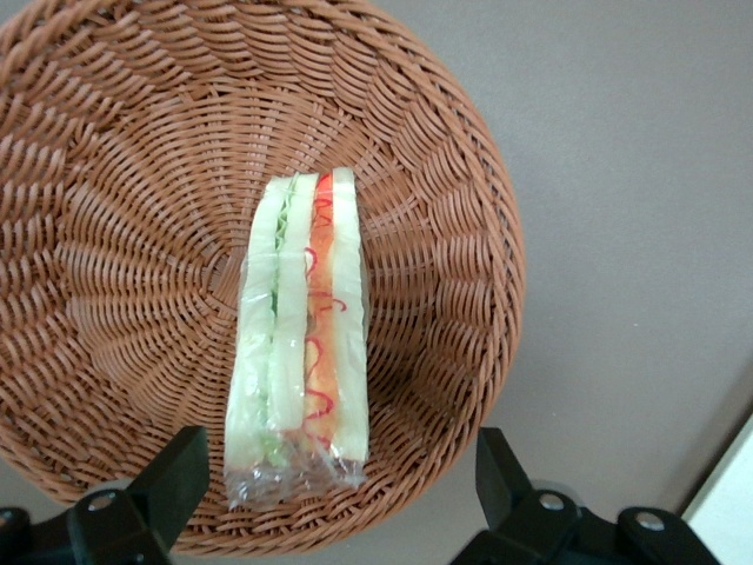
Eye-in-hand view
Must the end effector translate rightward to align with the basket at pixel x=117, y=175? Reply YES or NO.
NO
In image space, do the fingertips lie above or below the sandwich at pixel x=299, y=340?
below
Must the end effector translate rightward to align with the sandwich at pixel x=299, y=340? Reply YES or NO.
NO
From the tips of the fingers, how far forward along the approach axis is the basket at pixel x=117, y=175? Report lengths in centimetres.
about 10.4 centimetres
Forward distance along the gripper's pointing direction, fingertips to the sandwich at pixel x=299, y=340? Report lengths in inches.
about 0.6 inches
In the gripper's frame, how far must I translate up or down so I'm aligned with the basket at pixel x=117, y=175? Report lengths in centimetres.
up by 9.9 centimetres
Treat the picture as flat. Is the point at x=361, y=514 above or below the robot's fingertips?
below
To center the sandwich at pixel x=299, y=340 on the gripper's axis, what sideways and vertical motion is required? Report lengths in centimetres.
left by 1.8 centimetres, then up by 3.1 centimetres
